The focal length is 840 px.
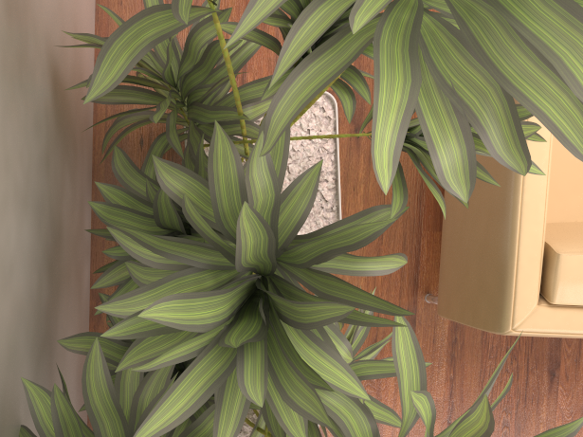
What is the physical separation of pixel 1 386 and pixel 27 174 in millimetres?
449

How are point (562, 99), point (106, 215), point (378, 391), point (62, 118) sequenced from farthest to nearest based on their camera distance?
point (378, 391), point (62, 118), point (106, 215), point (562, 99)

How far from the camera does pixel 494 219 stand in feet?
6.72

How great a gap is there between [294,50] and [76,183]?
1.51 metres

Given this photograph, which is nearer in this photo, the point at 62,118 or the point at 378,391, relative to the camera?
the point at 62,118

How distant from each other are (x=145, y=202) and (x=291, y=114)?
0.87 meters

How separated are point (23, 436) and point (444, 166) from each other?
1.05 meters

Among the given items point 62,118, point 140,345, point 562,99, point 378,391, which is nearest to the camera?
point 562,99

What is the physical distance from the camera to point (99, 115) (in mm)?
2635

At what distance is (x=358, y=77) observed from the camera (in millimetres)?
1716

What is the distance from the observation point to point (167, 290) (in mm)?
1492

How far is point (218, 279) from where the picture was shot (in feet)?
5.04

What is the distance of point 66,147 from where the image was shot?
2.20m

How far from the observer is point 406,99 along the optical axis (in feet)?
3.49

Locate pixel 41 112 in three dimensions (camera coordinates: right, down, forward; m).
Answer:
(-0.55, -0.23, 1.89)

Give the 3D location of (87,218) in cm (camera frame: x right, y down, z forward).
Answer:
(-61, 0, 255)

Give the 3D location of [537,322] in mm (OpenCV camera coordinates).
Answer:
(570, 240, 1915)

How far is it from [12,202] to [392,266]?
755 mm

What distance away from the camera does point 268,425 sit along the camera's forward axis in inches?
60.0

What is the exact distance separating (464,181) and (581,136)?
0.70ft

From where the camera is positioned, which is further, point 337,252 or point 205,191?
point 205,191

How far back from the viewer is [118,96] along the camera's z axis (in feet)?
7.14

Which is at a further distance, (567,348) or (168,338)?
(567,348)
